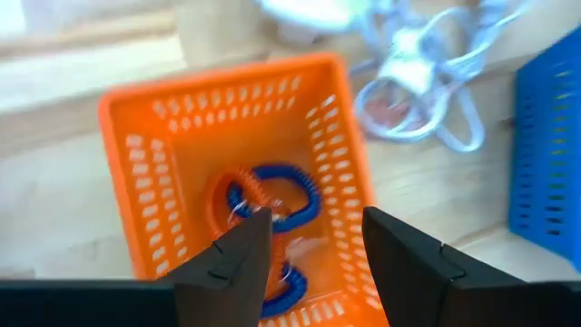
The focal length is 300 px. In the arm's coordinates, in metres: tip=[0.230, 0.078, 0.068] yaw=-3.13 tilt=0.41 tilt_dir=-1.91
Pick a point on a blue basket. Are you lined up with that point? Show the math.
Blue basket: pixel (546, 191)
Going straight down, the gripper lands at: (290, 200)
Error right in the image ≈ 0.160 m
Error up in the image ≈ 0.006 m
Image right, in the arm's axes = (cos(yaw), sin(yaw)) = (cos(-3.13), sin(-3.13)) = (-1.000, -0.012)
Image up, in the arm's axes = (-sin(yaw), cos(yaw)) = (0.012, -1.000)
Move = error right × image right + error up × image up = 0.160 × (-1.000, -0.012) + 0.006 × (0.012, -1.000) = (-0.160, -0.008) m
Target = tip + move = (0.230, 0.078) + (-0.160, -0.008) = (0.070, 0.070) m
Length of the move = √((-0.160)² + (-0.008)²) = 0.160 m
Lined up (within 0.02 m)? 0.160 ≥ 0.02, so no
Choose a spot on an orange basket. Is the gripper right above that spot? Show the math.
Orange basket: pixel (249, 116)
Going straight down, the gripper lands at: (290, 200)
Error right in the image ≈ -0.026 m
Error up in the image ≈ 0.052 m
Image right, in the arm's axes = (cos(yaw), sin(yaw)) = (cos(-3.13), sin(-3.13)) = (-1.000, -0.012)
Image up, in the arm's axes = (-sin(yaw), cos(yaw)) = (0.012, -1.000)
Move = error right × image right + error up × image up = -0.026 × (-1.000, -0.012) + 0.052 × (0.012, -1.000) = (0.027, -0.052) m
Target = tip + move = (0.230, 0.078) + (0.027, -0.052) = (0.257, 0.026) m
Length of the move = √(0.027² + (-0.052)²) = 0.059 m
Lined up (within 0.02 m)? 0.059 ≥ 0.02, so no
